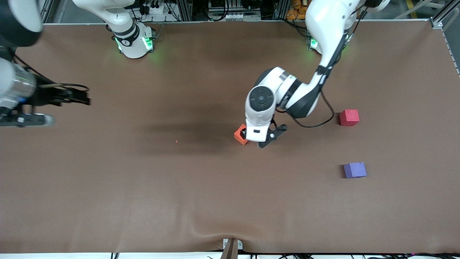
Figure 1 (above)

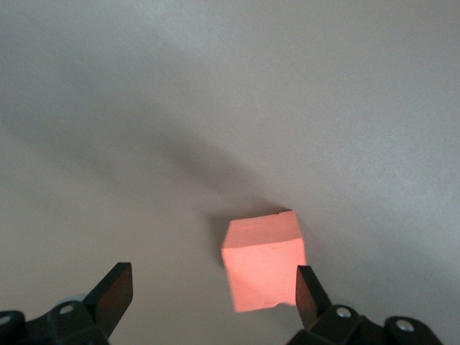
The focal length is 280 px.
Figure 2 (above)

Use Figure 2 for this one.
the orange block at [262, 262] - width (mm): 64
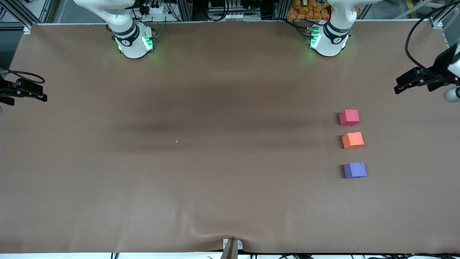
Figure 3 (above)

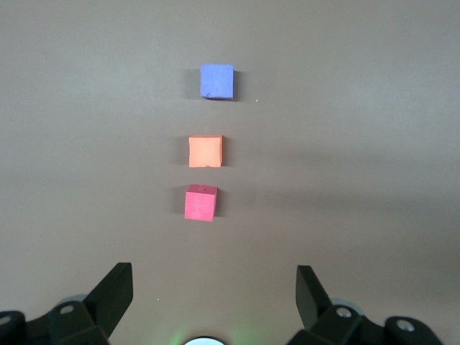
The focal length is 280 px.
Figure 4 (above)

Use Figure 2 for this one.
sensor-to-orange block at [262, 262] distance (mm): 220
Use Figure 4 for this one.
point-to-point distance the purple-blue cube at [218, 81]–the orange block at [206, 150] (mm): 133
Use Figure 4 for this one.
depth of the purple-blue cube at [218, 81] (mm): 524
